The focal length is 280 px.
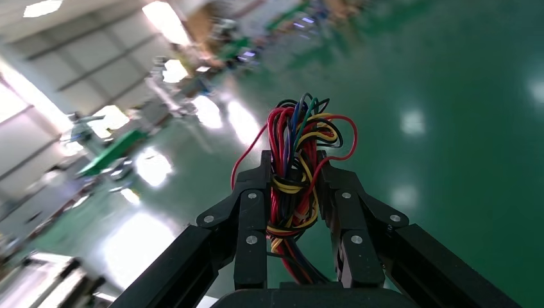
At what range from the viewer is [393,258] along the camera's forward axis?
93 millimetres

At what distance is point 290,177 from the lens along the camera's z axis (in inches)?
5.52

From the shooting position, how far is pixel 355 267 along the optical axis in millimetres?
75

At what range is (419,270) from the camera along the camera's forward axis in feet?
0.269

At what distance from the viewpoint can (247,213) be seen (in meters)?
0.098

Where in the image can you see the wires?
(298, 147)

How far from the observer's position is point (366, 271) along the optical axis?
2.92 inches

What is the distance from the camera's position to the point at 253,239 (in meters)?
0.086

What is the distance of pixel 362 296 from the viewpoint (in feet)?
0.199
